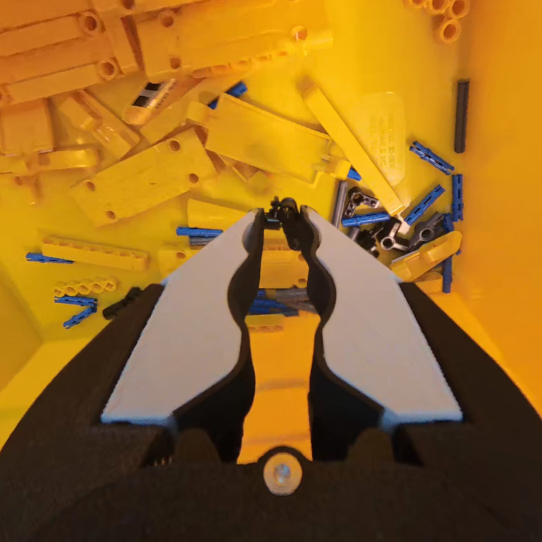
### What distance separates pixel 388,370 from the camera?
Approximately 7.2 centimeters.

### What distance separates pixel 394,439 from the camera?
Approximately 6.4 centimeters.

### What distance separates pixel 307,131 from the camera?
Approximately 15.0 centimeters.

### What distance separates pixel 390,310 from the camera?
Approximately 8.5 centimeters.

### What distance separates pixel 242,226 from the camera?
Approximately 12.0 centimeters.

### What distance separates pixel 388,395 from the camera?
Approximately 6.7 centimeters.

